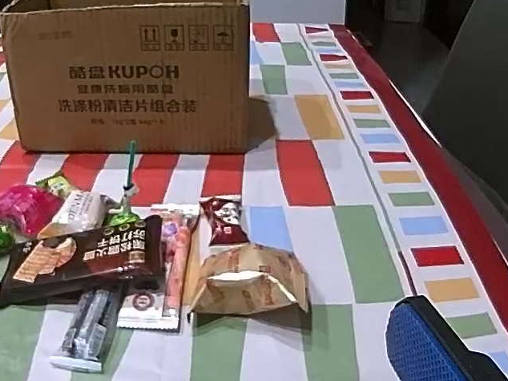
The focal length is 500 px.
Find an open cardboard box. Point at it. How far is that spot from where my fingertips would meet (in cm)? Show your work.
Where the fingertips would meet: at (188, 288), depth ≈ 12.9 cm
Open cardboard box: at (127, 69), depth ≈ 44.4 cm
Ahead = object depth - fingertip depth = 44.4 - 12.9 = 31.5 cm
Right of the fingertips ≈ -5.2 cm
Down from the fingertips ≈ -11.2 cm
Distance = sqrt(ahead^2 + right^2 + down^2) = sqrt(31.5^2 + (-5.2)^2 + (-11.2)^2) = 33.8 cm
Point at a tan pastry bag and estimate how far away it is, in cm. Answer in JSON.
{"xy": [246, 281], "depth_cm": 29.0}
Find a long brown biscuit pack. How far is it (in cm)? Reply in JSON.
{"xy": [86, 259], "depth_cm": 32.1}
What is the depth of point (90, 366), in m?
0.27
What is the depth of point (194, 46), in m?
0.43
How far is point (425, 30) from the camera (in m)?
3.34
